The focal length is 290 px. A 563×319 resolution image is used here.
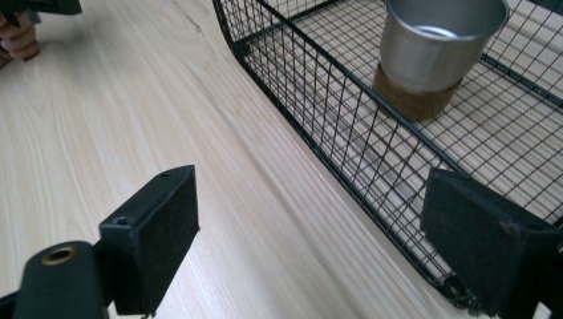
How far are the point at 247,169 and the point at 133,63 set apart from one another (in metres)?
0.207

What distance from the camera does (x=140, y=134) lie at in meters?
0.278

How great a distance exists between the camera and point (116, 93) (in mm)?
310

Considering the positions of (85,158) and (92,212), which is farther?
(85,158)

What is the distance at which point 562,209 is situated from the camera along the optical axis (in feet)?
0.682

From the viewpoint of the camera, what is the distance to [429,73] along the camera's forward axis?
0.206 metres

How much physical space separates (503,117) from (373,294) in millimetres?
195

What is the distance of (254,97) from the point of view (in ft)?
0.954

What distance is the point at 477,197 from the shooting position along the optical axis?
76mm

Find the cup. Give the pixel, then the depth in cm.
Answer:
(433,49), 18.9 cm

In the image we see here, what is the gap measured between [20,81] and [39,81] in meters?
0.023

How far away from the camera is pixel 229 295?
197mm

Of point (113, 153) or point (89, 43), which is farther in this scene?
point (89, 43)

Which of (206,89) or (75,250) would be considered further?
(206,89)

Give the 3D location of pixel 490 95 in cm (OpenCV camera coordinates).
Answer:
(19.6, -6.0, 26.7)

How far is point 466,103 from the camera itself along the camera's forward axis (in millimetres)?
265

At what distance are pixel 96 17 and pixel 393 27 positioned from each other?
15.66 inches

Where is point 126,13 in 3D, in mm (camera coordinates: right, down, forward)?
(-211, -198, 391)
